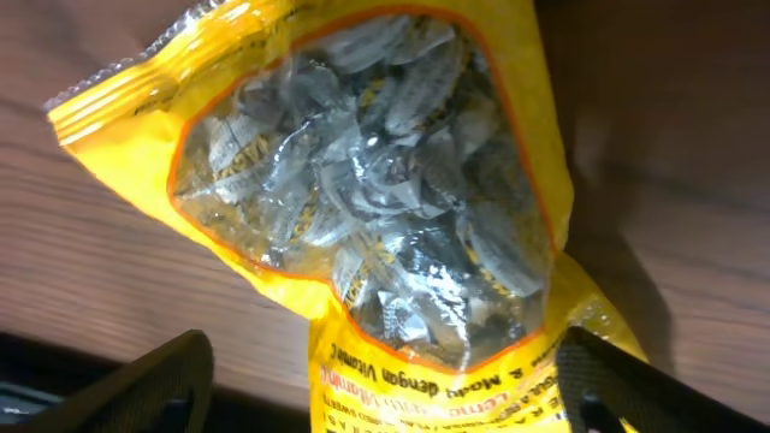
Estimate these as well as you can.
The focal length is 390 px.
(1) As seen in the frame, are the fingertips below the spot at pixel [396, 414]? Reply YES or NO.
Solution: NO
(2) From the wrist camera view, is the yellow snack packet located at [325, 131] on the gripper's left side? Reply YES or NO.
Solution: YES
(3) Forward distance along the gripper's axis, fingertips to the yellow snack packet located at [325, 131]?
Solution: ~0.7 cm
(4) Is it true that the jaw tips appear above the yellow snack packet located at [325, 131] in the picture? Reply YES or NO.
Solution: NO
